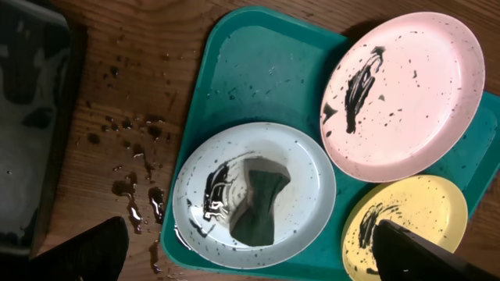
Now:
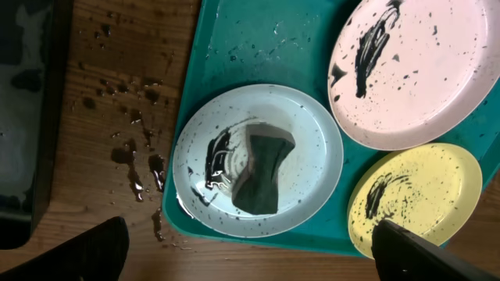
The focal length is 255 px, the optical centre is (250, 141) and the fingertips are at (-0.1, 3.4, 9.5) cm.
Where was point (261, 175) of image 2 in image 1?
[258, 208]
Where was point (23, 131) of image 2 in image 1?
[29, 169]
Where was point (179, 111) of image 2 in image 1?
[180, 146]
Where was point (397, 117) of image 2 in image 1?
[385, 151]
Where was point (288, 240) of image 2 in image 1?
[284, 270]
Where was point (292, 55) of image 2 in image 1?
[287, 94]
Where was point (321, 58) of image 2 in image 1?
[314, 97]
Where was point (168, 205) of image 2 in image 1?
[166, 237]
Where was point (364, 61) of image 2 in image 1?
[353, 100]
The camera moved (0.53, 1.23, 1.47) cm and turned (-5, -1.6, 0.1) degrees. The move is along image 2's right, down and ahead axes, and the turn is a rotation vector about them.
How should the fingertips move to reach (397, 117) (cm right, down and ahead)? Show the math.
Match in image 1: (385, 151)
Lens distortion: small
Corrected for the turn = (385, 151) rotated by (5, 1.6, -0.1) degrees = (394, 128)
Shift in y = 128 - 117 = 11 px
Pixels from centre = 128 - 141 = -13 px
Depth = (focal length * move down - pixels from centre * move ahead) / shift = (255 * 1.23 - (-13) * 1.47) / 11 = (313.65 - (-19.11)) / 11 = 332.76 / 11 = 30.3 cm
Right of the camera = (x - centre x) * depth / focal length = (397 - 250) * 30.3 / 255 = 17.5 cm
Down from the camera = (y - centre y) * depth / focal length = (117 - 141) * 30.3 / 255 = -2.9 cm
From the fingertips = (right, down, depth) - fingertips = (17.5, -2.9, 30.3) - (-0.1, 3.4, 9.5) = (17.6, -6.3, 20.8) cm
Between the fingers? no
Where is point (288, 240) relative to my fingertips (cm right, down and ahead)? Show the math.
Match in image 1: (284, 270)
Lens distortion: small
Corrected for the turn = (284, 270) rotated by (5, 1.6, -0.1) degrees = (290, 244)
Shift in y = 244 - 240 = 4 px, too small to triangulate
Depth by eye ≈ 33.9 cm
Right of the camera = (x - centre x) * depth / focal length = (288 - 250) * 33.9 / 255 = 5.1 cm
Down from the camera = (y - centre y) * depth / focal length = (240 - 141) * 33.9 / 255 = 13.2 cm
From the fingertips = (right, down, depth) - fingertips = (5.1, 13.2, 33.9) - (-0.1, 3.4, 9.5) = (5.2, 9.8, 24.4) cm
Between the fingers? no
